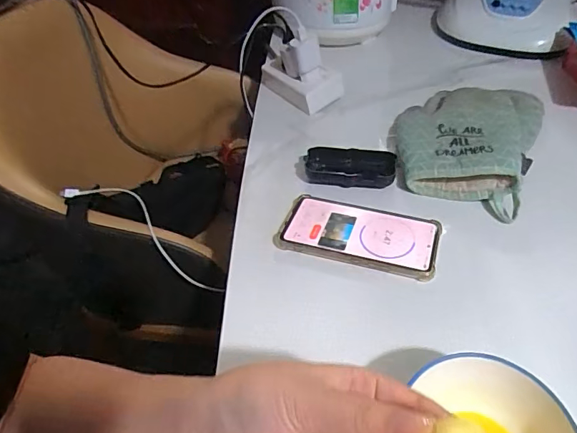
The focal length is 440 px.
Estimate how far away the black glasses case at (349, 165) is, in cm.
53.1
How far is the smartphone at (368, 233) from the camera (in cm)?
45.5
